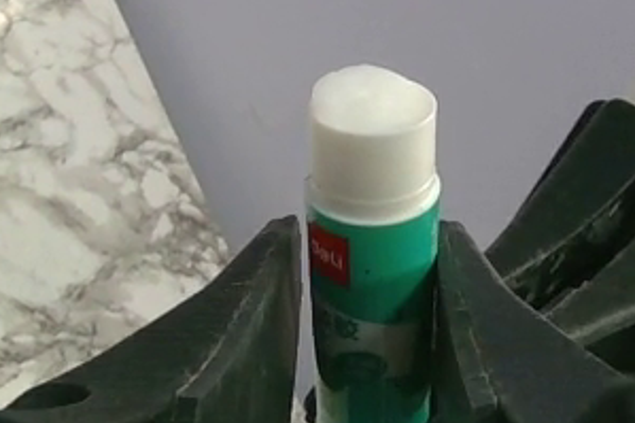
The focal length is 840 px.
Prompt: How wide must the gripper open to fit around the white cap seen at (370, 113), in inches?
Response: 0.7

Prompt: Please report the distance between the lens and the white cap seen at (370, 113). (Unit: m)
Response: 0.113

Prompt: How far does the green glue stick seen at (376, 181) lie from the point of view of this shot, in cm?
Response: 11.3

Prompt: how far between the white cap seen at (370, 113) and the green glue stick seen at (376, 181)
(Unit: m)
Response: 0.009

